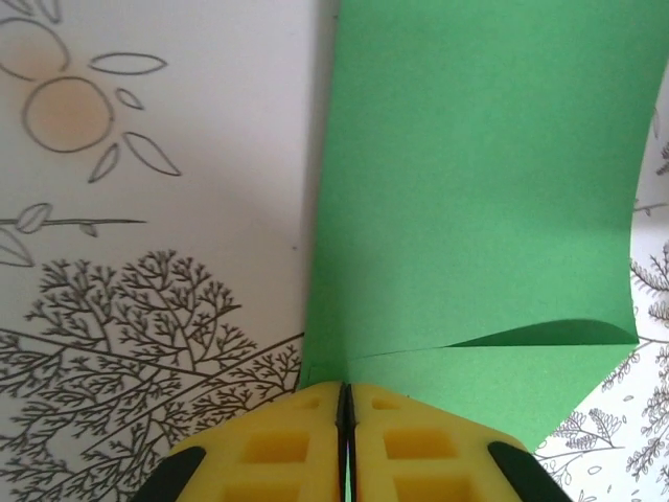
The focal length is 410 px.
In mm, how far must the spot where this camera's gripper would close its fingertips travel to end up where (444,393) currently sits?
28

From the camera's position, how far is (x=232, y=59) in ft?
0.236

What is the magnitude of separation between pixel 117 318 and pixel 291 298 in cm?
3.3

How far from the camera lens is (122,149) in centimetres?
6.9

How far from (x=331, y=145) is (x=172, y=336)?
0.048 meters

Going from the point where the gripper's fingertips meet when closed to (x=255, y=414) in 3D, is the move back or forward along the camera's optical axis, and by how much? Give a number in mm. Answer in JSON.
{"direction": "back", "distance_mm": 19}

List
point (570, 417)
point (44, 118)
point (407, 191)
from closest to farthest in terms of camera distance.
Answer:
1. point (44, 118)
2. point (407, 191)
3. point (570, 417)

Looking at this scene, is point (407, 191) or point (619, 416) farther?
point (619, 416)

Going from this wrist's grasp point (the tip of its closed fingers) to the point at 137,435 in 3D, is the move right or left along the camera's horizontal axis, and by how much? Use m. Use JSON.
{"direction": "left", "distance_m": 0.041}

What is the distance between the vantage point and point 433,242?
0.094m

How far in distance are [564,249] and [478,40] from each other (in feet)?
0.195

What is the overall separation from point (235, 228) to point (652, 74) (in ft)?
0.386

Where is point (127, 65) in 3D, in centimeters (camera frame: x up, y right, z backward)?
(3.1, -3.5, -6.6)

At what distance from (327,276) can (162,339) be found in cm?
3.5

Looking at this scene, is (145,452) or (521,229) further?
(521,229)

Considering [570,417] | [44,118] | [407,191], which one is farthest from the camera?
[570,417]

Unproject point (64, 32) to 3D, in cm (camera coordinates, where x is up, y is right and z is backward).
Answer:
(3.4, -4.2, -6.2)

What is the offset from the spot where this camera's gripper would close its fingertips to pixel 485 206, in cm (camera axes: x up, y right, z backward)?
(4.5, 3.3, -0.3)

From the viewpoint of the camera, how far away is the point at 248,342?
3.30 inches

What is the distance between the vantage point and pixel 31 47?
0.061 m

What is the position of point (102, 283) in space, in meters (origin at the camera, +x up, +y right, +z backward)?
(-0.006, -0.042, -0.072)

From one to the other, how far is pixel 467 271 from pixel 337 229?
0.036 meters

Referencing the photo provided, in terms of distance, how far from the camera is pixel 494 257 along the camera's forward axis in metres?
0.101

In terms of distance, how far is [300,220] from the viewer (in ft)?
0.271

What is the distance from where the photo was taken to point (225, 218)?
0.077 m

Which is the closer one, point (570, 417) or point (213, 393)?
point (213, 393)

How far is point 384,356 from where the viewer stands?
0.314 ft
